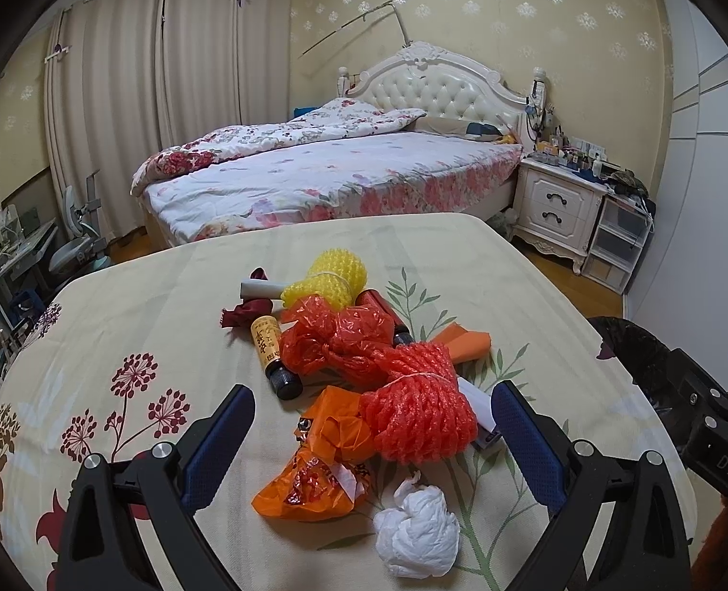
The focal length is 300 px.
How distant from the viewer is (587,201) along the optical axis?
3.932 feet

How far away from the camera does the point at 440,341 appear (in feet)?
0.675

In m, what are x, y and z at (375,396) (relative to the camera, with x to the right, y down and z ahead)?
(0.006, 0.048, 0.135)

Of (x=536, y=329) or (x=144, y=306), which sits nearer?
(x=536, y=329)

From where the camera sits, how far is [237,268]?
329 millimetres

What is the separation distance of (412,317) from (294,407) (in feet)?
0.415

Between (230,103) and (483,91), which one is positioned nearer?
(483,91)

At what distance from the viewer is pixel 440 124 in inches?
64.28

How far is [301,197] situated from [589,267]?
5.521ft

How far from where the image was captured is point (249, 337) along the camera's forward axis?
237 mm

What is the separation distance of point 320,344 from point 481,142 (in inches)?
66.65

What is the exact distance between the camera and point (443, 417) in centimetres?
11.7

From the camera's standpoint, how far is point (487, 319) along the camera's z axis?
24.6 cm

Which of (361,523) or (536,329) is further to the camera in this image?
(536,329)

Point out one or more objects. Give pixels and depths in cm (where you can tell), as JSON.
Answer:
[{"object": "small brown bottle", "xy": [272, 357], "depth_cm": 19.1}, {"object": "crumpled red bag", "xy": [339, 338], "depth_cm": 17.8}, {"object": "red foam net", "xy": [422, 410]}, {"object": "orange plastic bag", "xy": [320, 467], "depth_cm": 12.0}, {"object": "orange paper", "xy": [464, 343], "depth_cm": 20.6}, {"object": "bed", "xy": [330, 176], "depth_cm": 69.4}]

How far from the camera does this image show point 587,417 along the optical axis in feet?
0.510

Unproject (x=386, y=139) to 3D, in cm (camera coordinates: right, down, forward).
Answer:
(10.6, -78.9, 133.2)

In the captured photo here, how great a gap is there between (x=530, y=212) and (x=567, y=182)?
0.311 m
